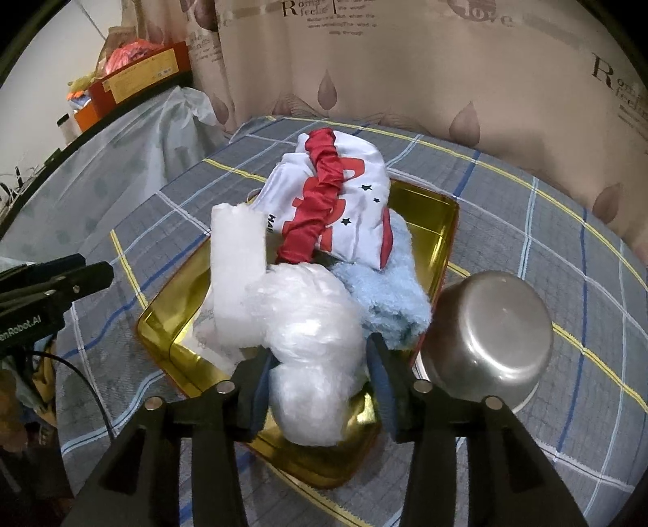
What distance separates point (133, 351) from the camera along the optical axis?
0.18 meters

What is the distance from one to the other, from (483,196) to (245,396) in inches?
13.30

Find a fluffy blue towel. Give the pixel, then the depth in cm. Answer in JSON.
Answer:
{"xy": [389, 292], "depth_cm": 12.1}

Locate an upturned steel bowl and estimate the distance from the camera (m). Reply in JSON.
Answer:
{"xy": [490, 333], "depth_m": 0.130}

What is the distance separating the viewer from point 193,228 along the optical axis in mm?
280

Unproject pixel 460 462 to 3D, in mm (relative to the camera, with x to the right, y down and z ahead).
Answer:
(93, 127, 114)

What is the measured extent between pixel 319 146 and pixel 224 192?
0.691ft

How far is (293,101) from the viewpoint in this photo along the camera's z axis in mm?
487

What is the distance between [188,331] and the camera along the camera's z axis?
192 mm

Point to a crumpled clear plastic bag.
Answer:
(311,324)

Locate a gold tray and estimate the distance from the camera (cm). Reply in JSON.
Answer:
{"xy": [441, 219], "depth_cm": 21.4}

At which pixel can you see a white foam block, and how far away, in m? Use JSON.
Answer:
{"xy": [236, 264], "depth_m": 0.113}

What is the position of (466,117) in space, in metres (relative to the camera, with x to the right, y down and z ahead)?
(0.225, -0.246, 0.284)

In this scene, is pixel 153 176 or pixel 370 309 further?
pixel 153 176

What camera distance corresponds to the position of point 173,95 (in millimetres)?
546

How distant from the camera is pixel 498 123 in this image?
0.830ft

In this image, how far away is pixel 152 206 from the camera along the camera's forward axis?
1.096 feet

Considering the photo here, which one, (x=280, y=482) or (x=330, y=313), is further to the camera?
(x=280, y=482)

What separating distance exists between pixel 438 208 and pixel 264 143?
1.142ft

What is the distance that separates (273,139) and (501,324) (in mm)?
460

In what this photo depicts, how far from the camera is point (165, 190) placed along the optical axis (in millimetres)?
361

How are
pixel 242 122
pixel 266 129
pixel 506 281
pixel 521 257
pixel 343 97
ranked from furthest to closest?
pixel 242 122, pixel 266 129, pixel 343 97, pixel 521 257, pixel 506 281
